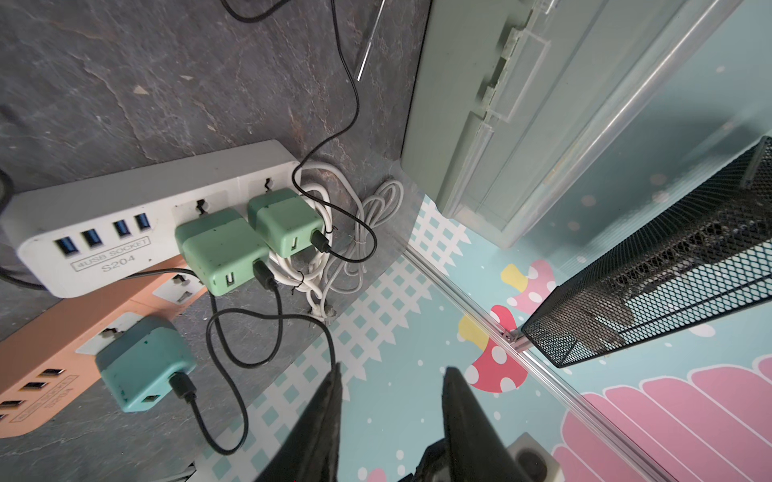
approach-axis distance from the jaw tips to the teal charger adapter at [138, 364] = 64 mm
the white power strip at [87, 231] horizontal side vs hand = left
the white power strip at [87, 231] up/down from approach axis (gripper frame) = 25 mm up
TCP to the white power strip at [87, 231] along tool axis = 65 mm
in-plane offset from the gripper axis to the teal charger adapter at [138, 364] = 172 mm left, 69 mm down
